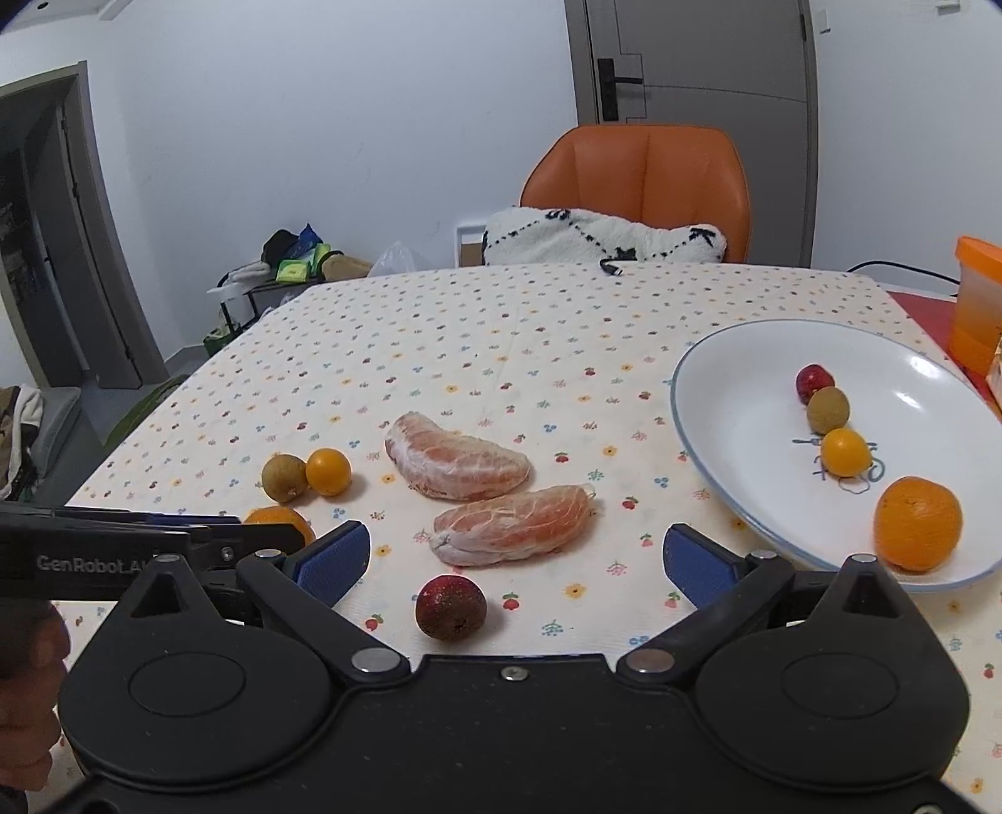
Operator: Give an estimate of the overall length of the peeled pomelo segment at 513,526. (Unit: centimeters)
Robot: 6.8
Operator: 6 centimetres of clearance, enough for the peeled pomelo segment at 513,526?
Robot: Yep
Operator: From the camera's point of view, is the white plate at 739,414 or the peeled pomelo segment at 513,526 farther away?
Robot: white plate
